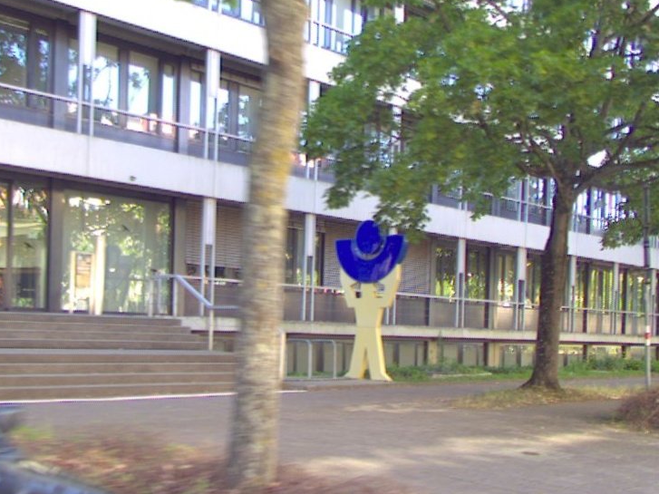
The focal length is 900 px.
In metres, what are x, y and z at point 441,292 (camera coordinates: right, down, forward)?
(3.49, 1.43, 29.63)

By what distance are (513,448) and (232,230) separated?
14873 millimetres

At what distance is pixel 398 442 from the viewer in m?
10.4

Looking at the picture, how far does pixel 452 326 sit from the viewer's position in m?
29.9

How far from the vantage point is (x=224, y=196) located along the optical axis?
74.3 feet

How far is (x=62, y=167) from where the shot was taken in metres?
19.0

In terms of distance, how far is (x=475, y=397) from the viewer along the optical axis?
54.0ft

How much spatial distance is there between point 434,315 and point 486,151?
17635 mm

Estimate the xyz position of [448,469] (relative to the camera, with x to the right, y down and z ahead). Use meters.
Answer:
(1.13, 2.08, 8.83)

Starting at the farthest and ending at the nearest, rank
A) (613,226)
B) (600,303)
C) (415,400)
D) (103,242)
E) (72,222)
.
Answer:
(600,303)
(613,226)
(72,222)
(103,242)
(415,400)

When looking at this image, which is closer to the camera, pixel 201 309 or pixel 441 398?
pixel 441 398

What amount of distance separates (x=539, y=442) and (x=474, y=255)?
24.0m

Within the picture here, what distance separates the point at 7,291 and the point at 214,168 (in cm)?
591

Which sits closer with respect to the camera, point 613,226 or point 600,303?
point 613,226

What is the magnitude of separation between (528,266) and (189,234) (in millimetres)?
15058

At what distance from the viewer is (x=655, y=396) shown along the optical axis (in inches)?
549

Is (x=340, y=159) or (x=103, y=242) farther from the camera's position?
(x=103, y=242)

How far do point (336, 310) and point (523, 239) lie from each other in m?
9.00

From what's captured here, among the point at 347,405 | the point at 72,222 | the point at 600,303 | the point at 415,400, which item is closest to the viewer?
the point at 347,405

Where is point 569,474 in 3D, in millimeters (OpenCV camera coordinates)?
(2304, 2134, 9001)

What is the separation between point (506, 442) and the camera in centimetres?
1088

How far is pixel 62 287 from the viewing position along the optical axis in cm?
2064

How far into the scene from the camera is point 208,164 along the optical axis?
22.2 meters
